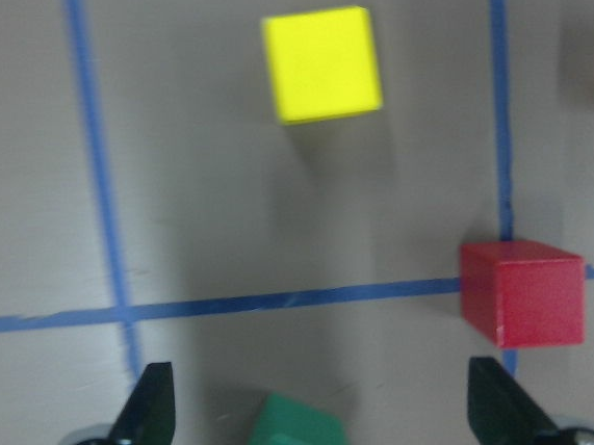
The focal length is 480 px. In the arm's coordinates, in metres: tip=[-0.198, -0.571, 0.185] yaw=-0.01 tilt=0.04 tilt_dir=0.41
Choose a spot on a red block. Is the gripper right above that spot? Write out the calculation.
Red block: pixel (522, 286)
Going straight down, the gripper lands at: (288, 253)
Gap right in the picture ≈ 0.146 m
Gap up in the picture ≈ -0.013 m
Picture right, in the arm's axes = (cos(yaw), sin(yaw)) = (cos(-0.01), sin(-0.01)) = (1.000, -0.010)
Picture up, in the arm's axes = (-sin(yaw), cos(yaw)) = (0.010, 1.000)
Move = gap right × picture right + gap up × picture up = 0.146 × (1.000, -0.010) + (-0.013) × (0.010, 1.000) = (0.146, -0.014) m
Goal = tip + move = (-0.198, -0.571) + (0.146, -0.014) = (-0.052, -0.585) m
Length of the move = √(0.146² + (-0.014)²) = 0.147 m
Lined up (within 0.02 m)? 0.147 ≥ 0.02, so no
